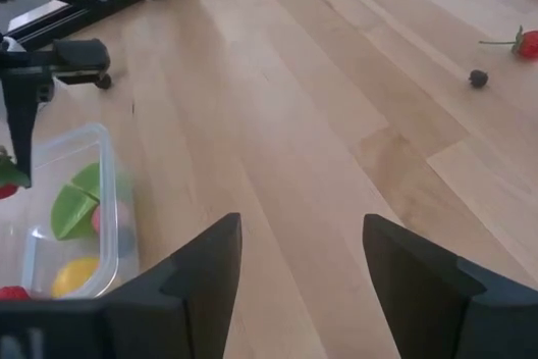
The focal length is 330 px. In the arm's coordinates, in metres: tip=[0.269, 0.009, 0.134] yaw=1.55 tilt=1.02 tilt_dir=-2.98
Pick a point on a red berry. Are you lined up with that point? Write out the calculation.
Red berry: pixel (15, 291)
Where the gripper would land, going straight down: (354, 325)
Error right in the picture ≈ -0.279 m
Error up in the picture ≈ 0.034 m
Picture right, in the arm's axes = (cos(yaw), sin(yaw)) = (cos(1.55), sin(1.55)) = (0.021, 1.000)
Picture up, in the arm's axes = (-sin(yaw), cos(yaw)) = (-1.000, 0.021)
Move = error right * picture right + error up * picture up = -0.279 * (0.021, 1.000) + 0.034 * (-1.000, 0.021) = (-0.040, -0.278) m
New position = tip + move = (0.269, 0.009) + (-0.040, -0.278) = (0.229, -0.269) m
Distance to move = sqrt((-0.040)^2 + (-0.278)^2) = 0.281 m
Lined up (within 0.02 m)? 0.281 >= 0.02, so no
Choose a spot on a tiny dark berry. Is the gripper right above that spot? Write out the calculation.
Tiny dark berry: pixel (477, 77)
Where the gripper would land, going straight down: (354, 325)
Error right in the picture ≈ 0.138 m
Error up in the picture ≈ 0.202 m
Picture right, in the arm's axes = (cos(yaw), sin(yaw)) = (cos(1.55), sin(1.55)) = (0.021, 1.000)
Picture up, in the arm's axes = (-sin(yaw), cos(yaw)) = (-1.000, 0.021)
Move = error right * picture right + error up * picture up = 0.138 * (0.021, 1.000) + 0.202 * (-1.000, 0.021) = (-0.199, 0.142) m
New position = tip + move = (0.269, 0.009) + (-0.199, 0.142) = (0.070, 0.151) m
Distance to move = sqrt((-0.199)^2 + 0.142^2) = 0.244 m
Lined up (within 0.02 m)? 0.244 >= 0.02, so no
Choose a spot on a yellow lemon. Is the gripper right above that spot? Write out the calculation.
Yellow lemon: pixel (76, 272)
Where the gripper would land, going straight down: (354, 325)
Error right in the picture ≈ -0.204 m
Error up in the picture ≈ 0.039 m
Picture right, in the arm's axes = (cos(yaw), sin(yaw)) = (cos(1.55), sin(1.55)) = (0.021, 1.000)
Picture up, in the arm's axes = (-sin(yaw), cos(yaw)) = (-1.000, 0.021)
Move = error right * picture right + error up * picture up = -0.204 * (0.021, 1.000) + 0.039 * (-1.000, 0.021) = (-0.043, -0.203) m
New position = tip + move = (0.269, 0.009) + (-0.043, -0.203) = (0.226, -0.194) m
Distance to move = sqrt((-0.043)^2 + (-0.203)^2) = 0.208 m
Lined up (within 0.02 m)? 0.208 >= 0.02, so no
